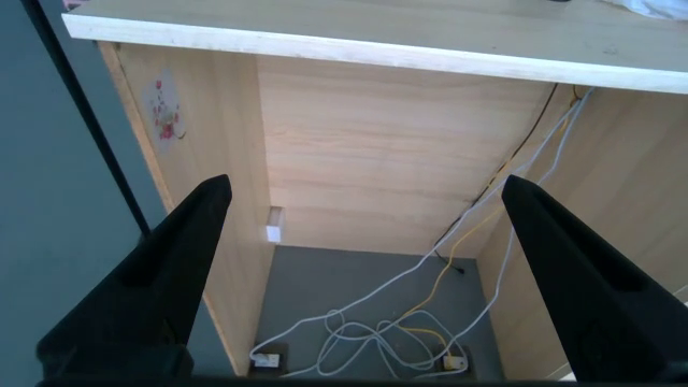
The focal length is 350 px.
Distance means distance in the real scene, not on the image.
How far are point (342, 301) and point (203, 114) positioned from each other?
2.699ft

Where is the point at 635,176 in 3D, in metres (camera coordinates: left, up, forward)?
(-0.547, 0.055, 0.693)

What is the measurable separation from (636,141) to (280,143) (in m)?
0.778

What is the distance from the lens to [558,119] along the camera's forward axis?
0.887m

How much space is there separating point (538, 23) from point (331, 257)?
42.37 inches

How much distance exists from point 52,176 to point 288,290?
0.925 m

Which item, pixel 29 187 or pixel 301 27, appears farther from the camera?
pixel 29 187

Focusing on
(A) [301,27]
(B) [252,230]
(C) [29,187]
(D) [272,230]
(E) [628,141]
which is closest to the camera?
(A) [301,27]

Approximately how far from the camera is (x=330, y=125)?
925mm

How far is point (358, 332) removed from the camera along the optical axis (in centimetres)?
113.5

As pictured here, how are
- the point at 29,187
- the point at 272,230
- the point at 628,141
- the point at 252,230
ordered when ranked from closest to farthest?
1. the point at 628,141
2. the point at 252,230
3. the point at 272,230
4. the point at 29,187

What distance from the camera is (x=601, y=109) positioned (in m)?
0.782

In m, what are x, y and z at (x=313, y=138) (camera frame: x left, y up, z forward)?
(0.087, 0.175, 0.955)

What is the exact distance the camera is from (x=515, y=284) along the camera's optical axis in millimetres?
1070

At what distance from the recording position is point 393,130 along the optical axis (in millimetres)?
935

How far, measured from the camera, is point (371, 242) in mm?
1290

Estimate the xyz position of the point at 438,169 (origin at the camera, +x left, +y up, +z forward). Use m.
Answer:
(-0.259, 0.100, 1.031)

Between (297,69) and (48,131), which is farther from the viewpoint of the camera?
(48,131)

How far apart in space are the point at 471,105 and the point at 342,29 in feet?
2.335

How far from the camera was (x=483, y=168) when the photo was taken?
102.4 centimetres

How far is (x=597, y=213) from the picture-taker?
780 millimetres

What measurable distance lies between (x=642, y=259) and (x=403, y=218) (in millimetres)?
628

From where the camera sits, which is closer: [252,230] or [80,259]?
[252,230]
